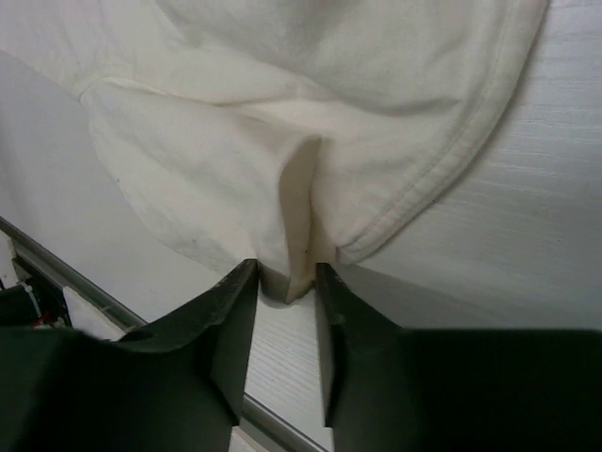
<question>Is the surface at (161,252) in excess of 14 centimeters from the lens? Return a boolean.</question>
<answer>True</answer>
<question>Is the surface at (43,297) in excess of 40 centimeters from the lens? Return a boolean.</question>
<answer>True</answer>
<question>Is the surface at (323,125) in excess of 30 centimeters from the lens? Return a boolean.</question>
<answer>False</answer>
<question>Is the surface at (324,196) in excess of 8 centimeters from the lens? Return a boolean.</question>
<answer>True</answer>
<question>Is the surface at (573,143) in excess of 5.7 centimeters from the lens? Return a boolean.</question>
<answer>True</answer>
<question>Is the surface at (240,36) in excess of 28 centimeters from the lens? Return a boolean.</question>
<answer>False</answer>
